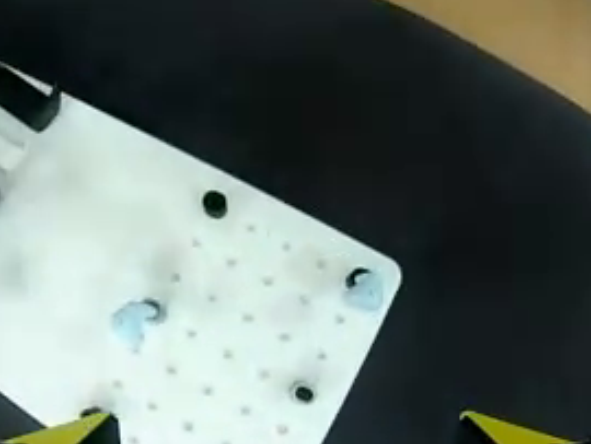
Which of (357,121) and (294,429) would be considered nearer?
(294,429)

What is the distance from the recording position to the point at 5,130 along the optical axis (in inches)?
9.27

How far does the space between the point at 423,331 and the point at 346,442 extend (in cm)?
6.9

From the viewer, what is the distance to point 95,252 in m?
0.22

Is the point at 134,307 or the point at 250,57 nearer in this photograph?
the point at 134,307

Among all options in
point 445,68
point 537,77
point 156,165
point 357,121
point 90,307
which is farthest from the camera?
point 537,77

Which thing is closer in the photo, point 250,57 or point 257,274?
point 257,274

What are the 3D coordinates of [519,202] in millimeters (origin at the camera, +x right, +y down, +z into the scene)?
(136, -14, 260)

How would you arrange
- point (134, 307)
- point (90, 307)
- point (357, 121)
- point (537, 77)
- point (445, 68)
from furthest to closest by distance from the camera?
point (537, 77), point (445, 68), point (357, 121), point (90, 307), point (134, 307)

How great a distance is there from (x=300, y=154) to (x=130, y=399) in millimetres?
155

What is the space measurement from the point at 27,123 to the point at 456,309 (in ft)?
0.84

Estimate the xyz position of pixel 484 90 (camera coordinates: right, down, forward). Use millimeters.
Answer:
(125, -90, 284)

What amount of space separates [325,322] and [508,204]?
134 millimetres

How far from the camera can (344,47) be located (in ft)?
0.92

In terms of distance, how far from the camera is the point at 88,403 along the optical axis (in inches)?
7.73

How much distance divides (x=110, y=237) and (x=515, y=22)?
4.976 ft

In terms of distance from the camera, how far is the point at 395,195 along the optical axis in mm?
251

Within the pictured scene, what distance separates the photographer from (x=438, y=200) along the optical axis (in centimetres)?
25.3

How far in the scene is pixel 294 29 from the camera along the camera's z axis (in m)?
0.28

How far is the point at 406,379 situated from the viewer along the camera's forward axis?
0.721ft

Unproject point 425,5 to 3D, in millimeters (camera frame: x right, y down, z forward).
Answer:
(393, -675, 1281)

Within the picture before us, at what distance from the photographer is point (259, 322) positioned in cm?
21.8

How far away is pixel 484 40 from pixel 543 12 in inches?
14.52
